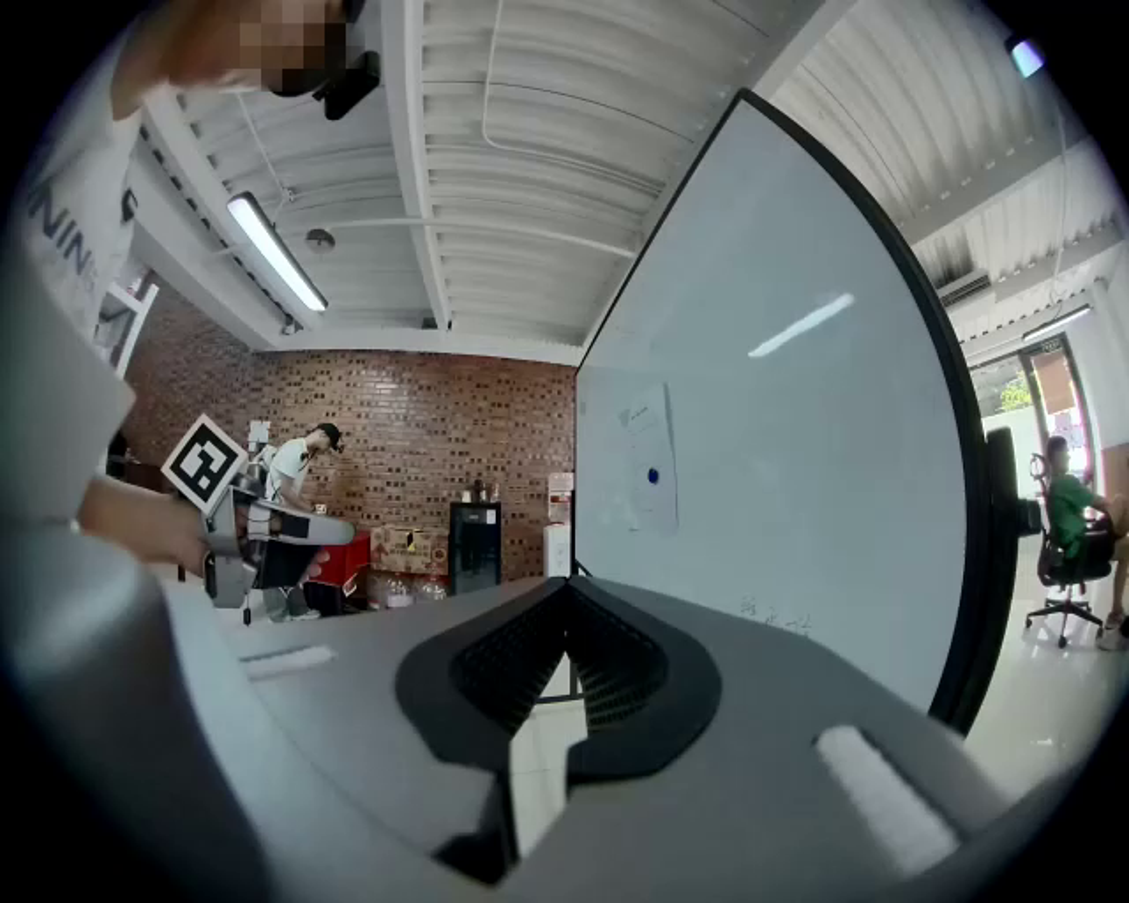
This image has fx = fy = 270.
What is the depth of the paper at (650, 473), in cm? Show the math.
Physical span ≈ 28.5 cm
Endpoints: (644, 393), (656, 532)
Span in the image = √((656 − 644)² + (532 − 393)²) = 140 px
Depth = focal length × physical span ÷ span in the image = 270 × 28.5 ÷ 140 = 55.0 cm
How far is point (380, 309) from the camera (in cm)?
204.5
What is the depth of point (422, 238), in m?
1.268
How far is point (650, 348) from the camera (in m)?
0.524
